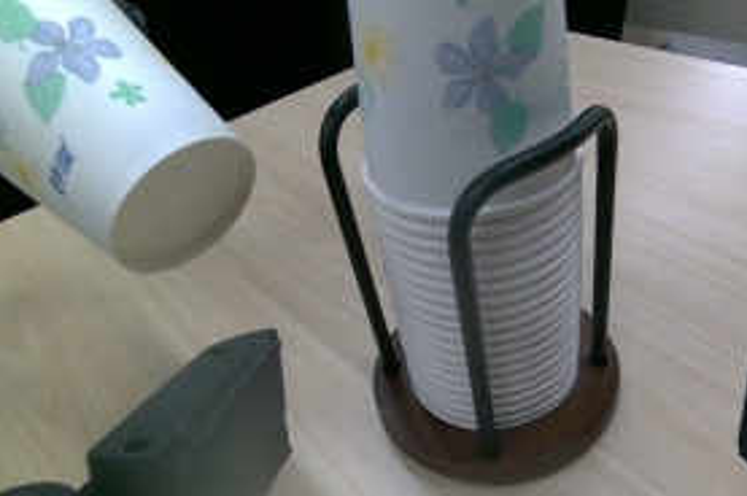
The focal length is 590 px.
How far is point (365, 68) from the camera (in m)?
0.16
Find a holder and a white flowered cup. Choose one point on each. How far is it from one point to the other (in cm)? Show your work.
Holder: pixel (502, 456), depth ~ 22.2 cm
White flowered cup: pixel (106, 138), depth ~ 15.7 cm
Difference in the image plane ~ 15.0 cm
Depth difference = 22.2 - 15.7 = 6.5 cm
Straight-line distance = sqrt(difference in the image plane**2 + depth difference**2) = sqrt(15.0**2 + 6.5**2) = 16.3 cm
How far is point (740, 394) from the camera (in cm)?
24.5
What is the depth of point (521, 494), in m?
0.22
